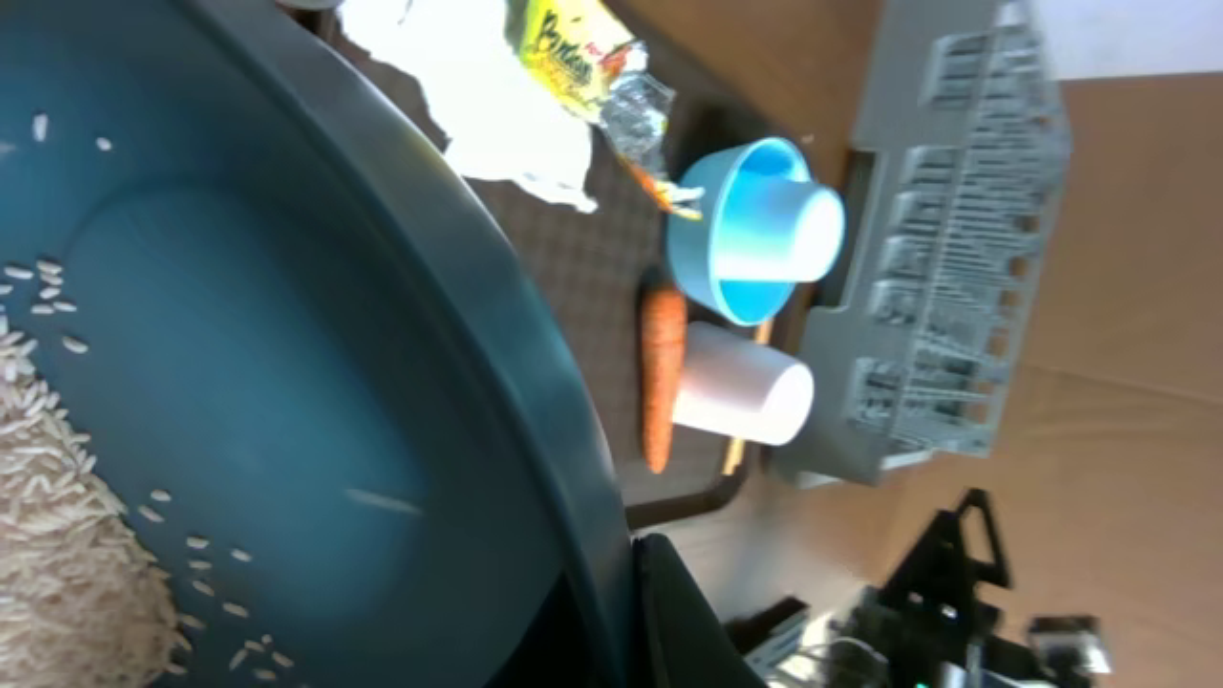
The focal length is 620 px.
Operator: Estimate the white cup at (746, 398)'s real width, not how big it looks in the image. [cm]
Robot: ~6.0 cm.
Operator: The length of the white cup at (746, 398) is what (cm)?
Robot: ~8.9 cm.
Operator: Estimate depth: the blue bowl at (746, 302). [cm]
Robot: ~42.3 cm.
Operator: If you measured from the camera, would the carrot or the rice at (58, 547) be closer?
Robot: The rice.
